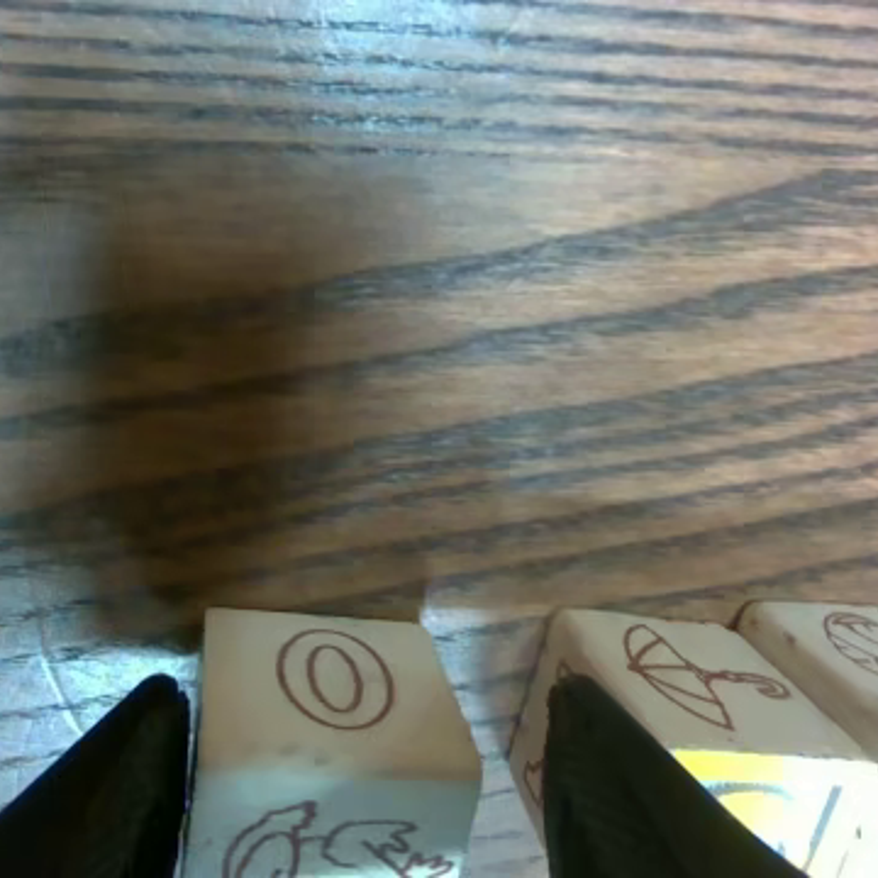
**Question:** Robot, how far are your fingertips from the cream cube located at (x=779, y=764)? Spell it out.
**Answer:** forty-nine millimetres

**Question:** What distance separates the block located at (x=340, y=771) from the camera? Spell it out.
**Answer:** seventy-nine millimetres

